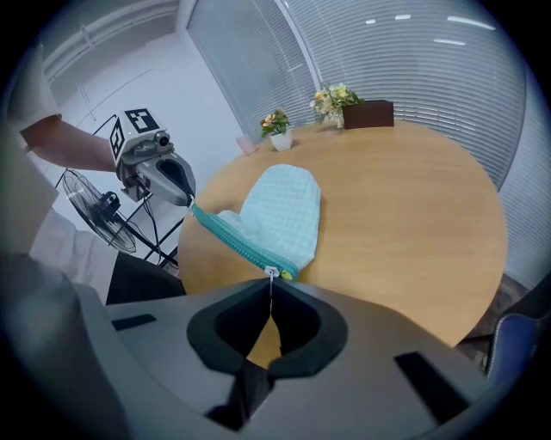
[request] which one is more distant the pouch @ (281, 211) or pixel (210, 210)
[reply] pixel (210, 210)
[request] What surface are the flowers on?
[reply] A round wooden table.
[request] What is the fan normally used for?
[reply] It is used to move air and cool people or a room.
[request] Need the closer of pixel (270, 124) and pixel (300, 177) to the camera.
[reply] pixel (300, 177)
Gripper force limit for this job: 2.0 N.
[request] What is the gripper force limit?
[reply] The gripper force limit is 2.0 N.
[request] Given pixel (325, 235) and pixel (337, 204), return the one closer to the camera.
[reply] pixel (325, 235)
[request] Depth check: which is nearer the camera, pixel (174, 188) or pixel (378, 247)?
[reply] pixel (378, 247)
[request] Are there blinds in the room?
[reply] Yes, there are blinds in the background.
